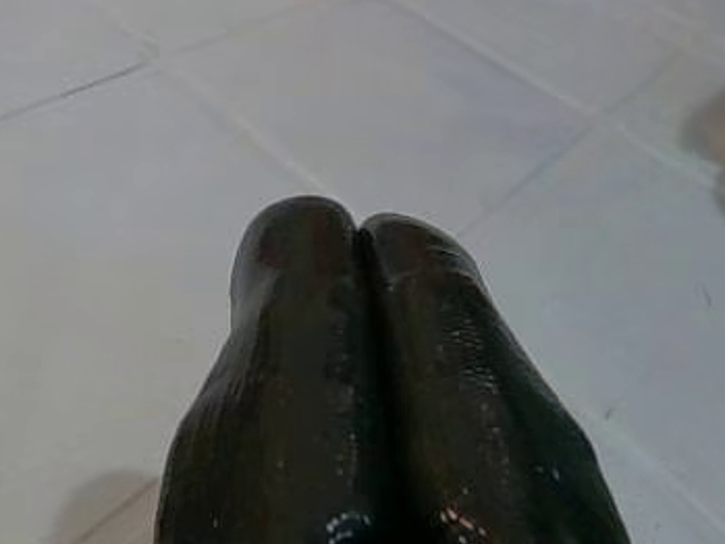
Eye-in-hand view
farther one between the surface at (23, 5) and the surface at (131, 418) - the surface at (23, 5)
the surface at (337, 111) depth - 25 centimeters
the surface at (90, 381) z distance from camera - 16 centimeters
Euclidean the surface at (337, 111)–the surface at (131, 418) - 13 centimeters
